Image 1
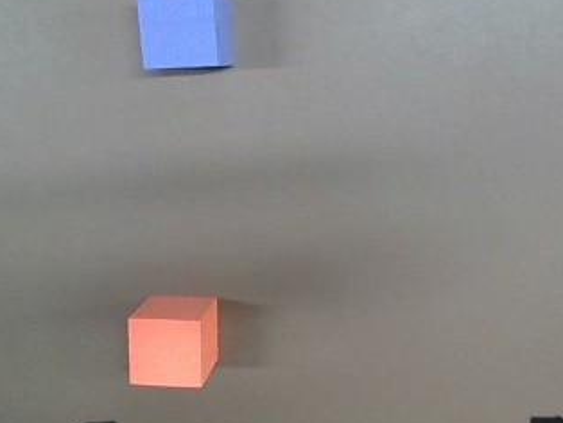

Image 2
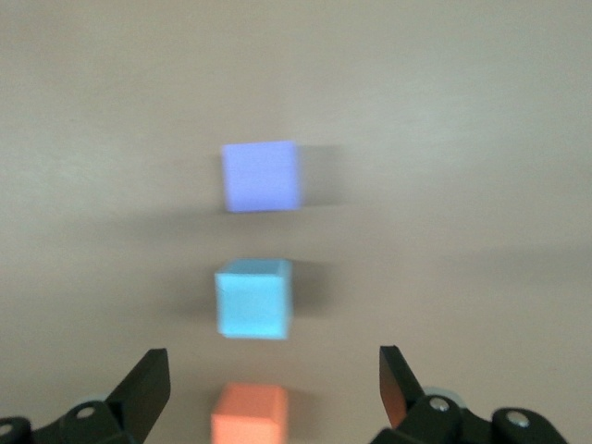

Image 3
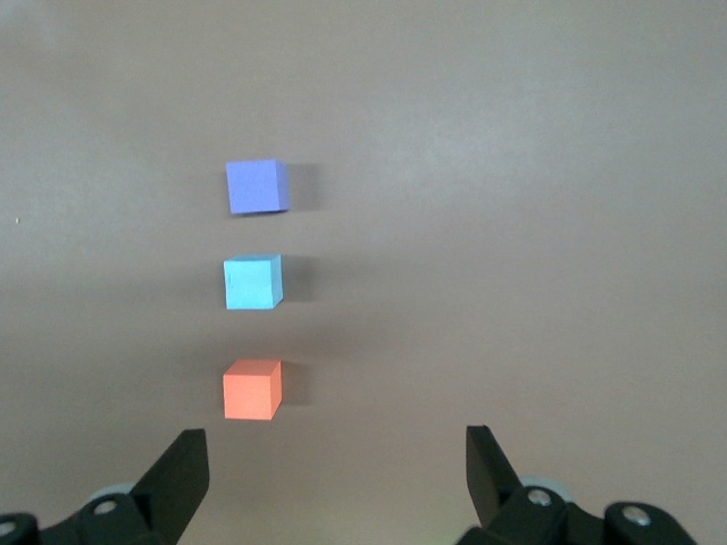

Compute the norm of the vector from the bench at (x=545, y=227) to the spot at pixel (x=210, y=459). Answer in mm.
586 mm

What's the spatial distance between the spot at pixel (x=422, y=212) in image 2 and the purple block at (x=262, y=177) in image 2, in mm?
168 mm

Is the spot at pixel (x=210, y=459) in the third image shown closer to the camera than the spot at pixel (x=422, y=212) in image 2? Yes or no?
No

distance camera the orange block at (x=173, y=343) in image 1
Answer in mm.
607 mm

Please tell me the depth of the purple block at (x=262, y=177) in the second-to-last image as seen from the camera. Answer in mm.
314 mm

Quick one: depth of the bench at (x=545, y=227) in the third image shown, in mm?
575 mm

